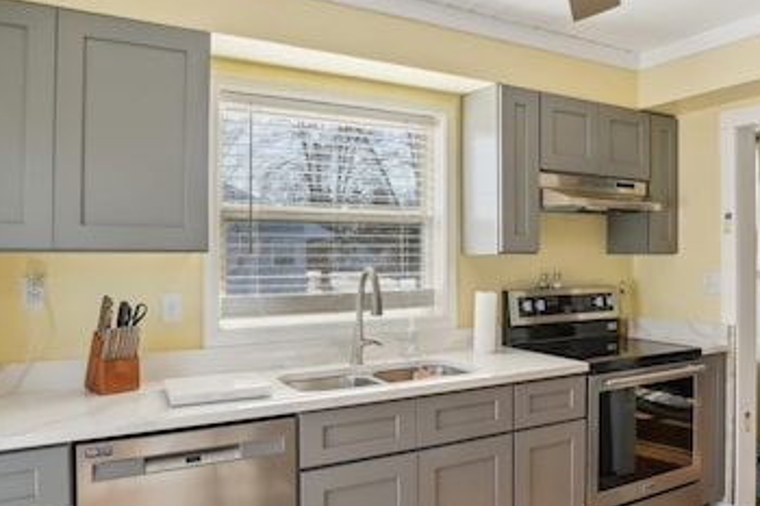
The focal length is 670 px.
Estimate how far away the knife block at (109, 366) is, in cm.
226.2
